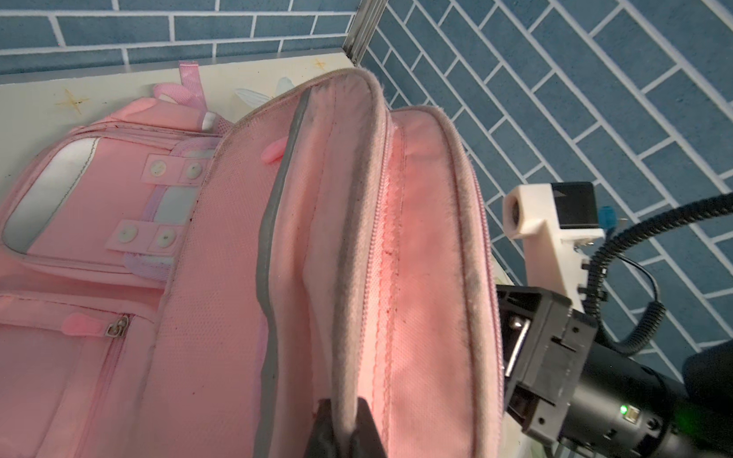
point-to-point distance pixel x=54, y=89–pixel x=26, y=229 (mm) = 201
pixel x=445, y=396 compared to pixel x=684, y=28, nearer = pixel x=445, y=396
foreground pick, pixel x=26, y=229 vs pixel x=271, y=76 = pixel x=26, y=229
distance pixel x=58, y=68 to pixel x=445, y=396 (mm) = 512
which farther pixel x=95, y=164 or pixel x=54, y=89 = pixel x=54, y=89
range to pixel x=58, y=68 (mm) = 329
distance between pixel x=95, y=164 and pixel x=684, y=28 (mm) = 619
